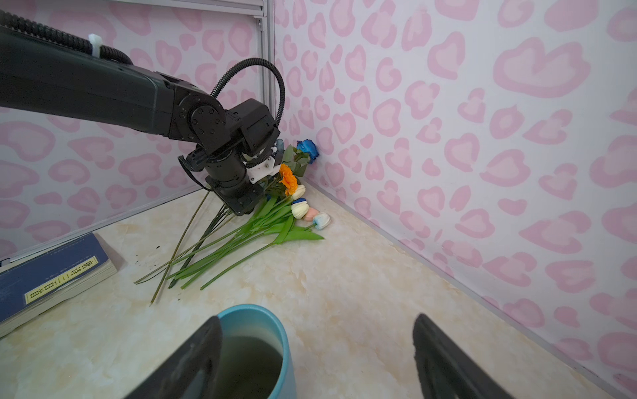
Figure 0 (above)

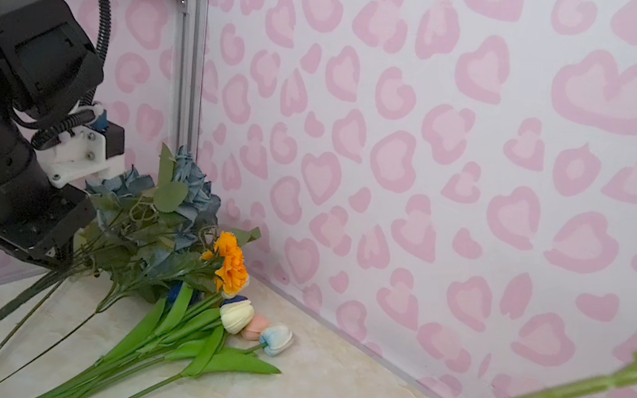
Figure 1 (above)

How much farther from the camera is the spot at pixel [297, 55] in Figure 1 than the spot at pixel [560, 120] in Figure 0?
32.2 cm
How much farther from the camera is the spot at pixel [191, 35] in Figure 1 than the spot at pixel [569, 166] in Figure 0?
40.4 cm
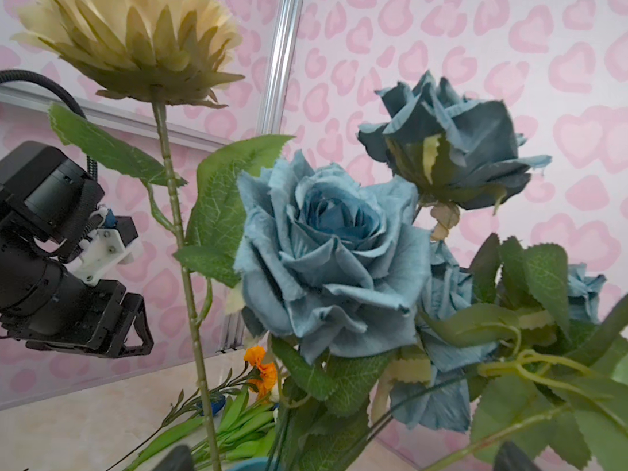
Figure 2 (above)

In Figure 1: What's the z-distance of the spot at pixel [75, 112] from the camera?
37.3 cm
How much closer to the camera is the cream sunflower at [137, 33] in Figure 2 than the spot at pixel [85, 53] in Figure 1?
14.2 cm
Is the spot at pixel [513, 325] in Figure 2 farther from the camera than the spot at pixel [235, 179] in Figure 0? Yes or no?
no
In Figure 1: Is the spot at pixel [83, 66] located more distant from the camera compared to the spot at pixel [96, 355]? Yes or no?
no
